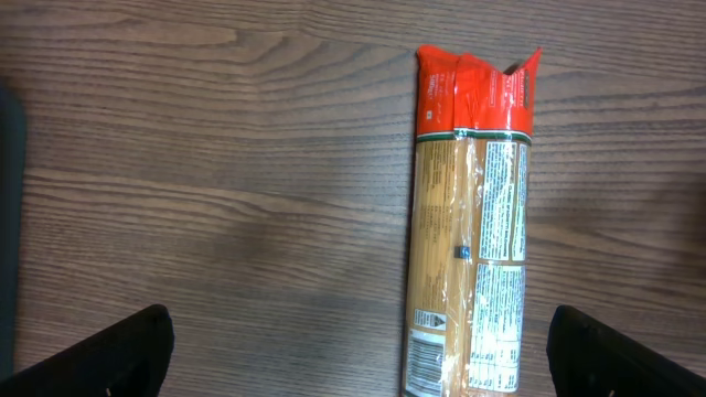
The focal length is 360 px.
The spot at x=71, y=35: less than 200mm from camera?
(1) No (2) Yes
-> (1) No
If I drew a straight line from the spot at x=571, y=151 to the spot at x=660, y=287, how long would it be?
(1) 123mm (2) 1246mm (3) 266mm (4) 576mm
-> (1) 123mm
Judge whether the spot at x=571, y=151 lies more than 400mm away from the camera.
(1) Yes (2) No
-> (2) No
